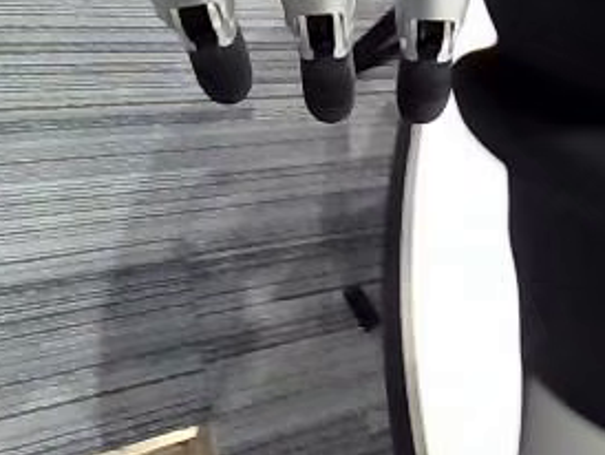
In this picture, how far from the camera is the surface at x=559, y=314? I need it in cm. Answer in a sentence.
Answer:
The distance from the camera to the surface at x=559, y=314 is 7.0 centimeters.
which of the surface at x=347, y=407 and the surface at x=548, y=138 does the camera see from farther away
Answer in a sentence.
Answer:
Given the surface at x=347, y=407 and the surface at x=548, y=138, the farther one from the lens is the surface at x=347, y=407.
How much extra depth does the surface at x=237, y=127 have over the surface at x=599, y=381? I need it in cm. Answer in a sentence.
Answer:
The surface at x=237, y=127 is more remote from the camera than the surface at x=599, y=381 by 57.7 centimeters.
